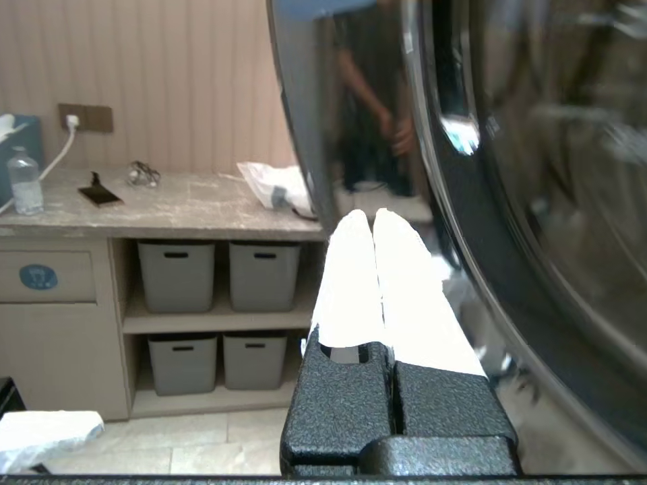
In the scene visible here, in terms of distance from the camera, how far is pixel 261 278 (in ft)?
5.354

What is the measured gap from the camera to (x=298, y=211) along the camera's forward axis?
1.566 metres

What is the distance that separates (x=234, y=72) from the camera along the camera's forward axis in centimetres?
180.2

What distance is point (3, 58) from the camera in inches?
61.95

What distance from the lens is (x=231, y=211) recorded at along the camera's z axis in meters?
1.556

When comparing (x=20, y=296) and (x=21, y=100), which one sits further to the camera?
(x=21, y=100)

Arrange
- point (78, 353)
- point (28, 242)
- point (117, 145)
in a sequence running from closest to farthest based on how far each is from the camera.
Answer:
1. point (28, 242)
2. point (78, 353)
3. point (117, 145)

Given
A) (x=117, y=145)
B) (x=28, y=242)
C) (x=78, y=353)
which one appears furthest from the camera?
(x=117, y=145)

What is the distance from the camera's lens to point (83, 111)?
1713 millimetres

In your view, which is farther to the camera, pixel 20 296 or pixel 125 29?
pixel 125 29

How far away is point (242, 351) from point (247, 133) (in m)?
0.931

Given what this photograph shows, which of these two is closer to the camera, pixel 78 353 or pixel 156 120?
pixel 78 353

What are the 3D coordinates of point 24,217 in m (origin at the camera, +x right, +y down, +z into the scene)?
(-0.895, -0.074, 1.330)

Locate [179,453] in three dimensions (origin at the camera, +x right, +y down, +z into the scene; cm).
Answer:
(-53.9, 79.2, 164.8)

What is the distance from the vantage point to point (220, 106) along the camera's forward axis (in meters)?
1.849

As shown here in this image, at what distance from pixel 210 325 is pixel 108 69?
104.0 cm

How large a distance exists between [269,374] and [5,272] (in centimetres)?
100.6

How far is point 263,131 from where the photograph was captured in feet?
6.381

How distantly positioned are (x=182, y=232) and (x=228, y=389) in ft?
2.671

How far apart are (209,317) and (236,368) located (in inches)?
11.43

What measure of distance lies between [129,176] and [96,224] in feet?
1.395

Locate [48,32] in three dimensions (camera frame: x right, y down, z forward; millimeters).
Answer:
(-973, -745, 1573)

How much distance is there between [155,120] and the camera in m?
1.801
